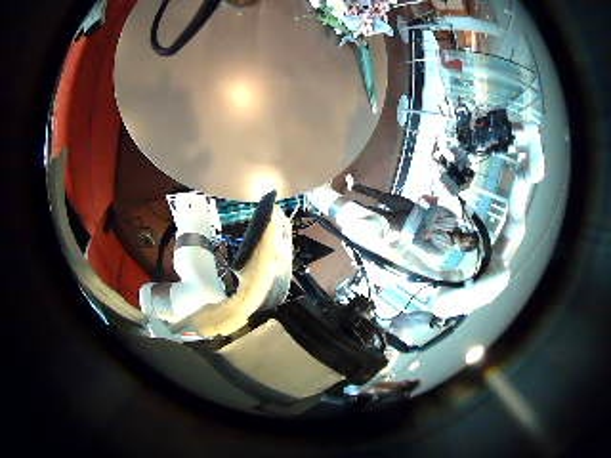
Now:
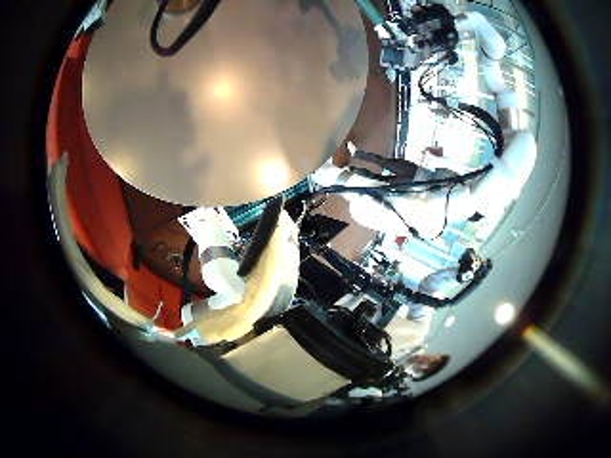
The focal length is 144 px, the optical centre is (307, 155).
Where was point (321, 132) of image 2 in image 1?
[328, 154]
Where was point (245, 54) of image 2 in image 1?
[279, 64]
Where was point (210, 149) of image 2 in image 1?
[223, 138]
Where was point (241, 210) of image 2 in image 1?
[228, 209]
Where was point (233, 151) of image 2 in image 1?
[244, 147]
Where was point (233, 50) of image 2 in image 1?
[271, 57]
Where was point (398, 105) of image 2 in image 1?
[402, 149]
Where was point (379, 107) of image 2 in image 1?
[383, 147]
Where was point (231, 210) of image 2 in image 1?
[221, 206]
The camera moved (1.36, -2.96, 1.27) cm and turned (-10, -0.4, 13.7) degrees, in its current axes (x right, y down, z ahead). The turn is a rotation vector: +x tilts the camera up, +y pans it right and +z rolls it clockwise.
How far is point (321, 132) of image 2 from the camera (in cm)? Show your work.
In image 1: (328, 154)
Lens distortion: small
With the camera's turn undone = (328, 154) rotated by (10, 0.4, -13.7) degrees = (326, 124)
Shift in y = 124 − 132 = -8 px, too small to triangulate
Depth by eye ≈ 44.7 cm
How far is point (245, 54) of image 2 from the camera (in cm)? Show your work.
In image 1: (279, 64)
Lens distortion: too large to triangulate
Depth by eye ≈ 25.4 cm
